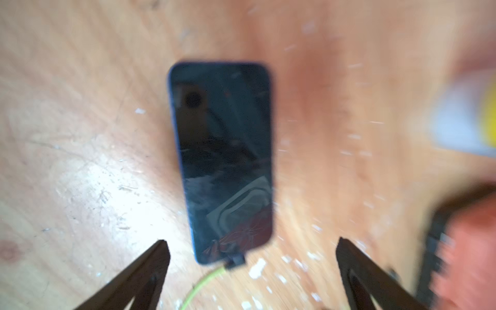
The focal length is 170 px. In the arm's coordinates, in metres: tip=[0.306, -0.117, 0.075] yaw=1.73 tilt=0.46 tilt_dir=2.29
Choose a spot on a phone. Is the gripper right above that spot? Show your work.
Phone: pixel (221, 94)
Where the gripper would land: (225, 200)
Error right in the image ≈ 0.001 m
Error up in the image ≈ 0.080 m
Image right, in the arm's axes = (cos(yaw), sin(yaw)) = (cos(1.73), sin(1.73)) = (-0.159, 0.987)
Image up, in the arm's axes = (-sin(yaw), cos(yaw)) = (-0.987, -0.159)
Move = error right × image right + error up × image up = 0.001 × (-0.159, 0.987) + 0.080 × (-0.987, -0.159) = (-0.079, -0.012) m
Goal = tip + move = (0.306, -0.117) + (-0.079, -0.012) = (0.227, -0.129) m
Distance to move = √((-0.079)² + (-0.012)²) = 0.080 m
Lined up (within 0.02 m)? 0.080 ≥ 0.02, so no
